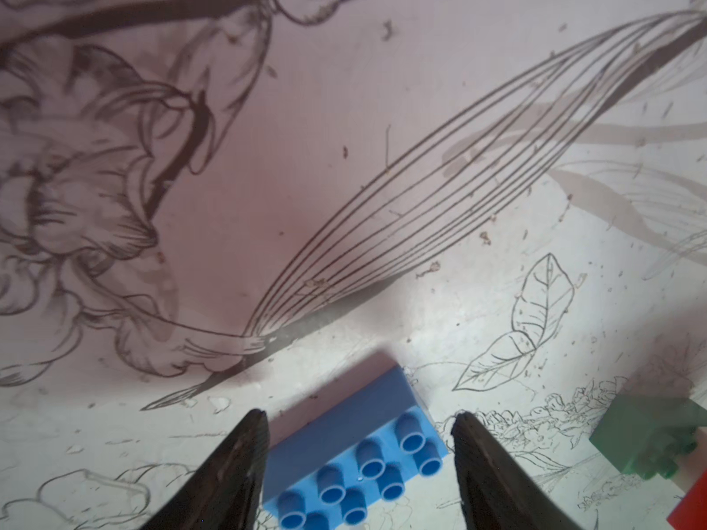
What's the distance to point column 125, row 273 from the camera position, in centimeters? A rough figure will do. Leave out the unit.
9

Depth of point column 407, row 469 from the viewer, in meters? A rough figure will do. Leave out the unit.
0.11

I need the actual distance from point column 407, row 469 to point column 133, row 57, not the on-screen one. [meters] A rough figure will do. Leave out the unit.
0.14

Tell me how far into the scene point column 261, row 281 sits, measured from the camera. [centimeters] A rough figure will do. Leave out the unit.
10

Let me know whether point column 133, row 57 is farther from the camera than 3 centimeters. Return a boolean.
True

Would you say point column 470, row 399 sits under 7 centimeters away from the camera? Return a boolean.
False

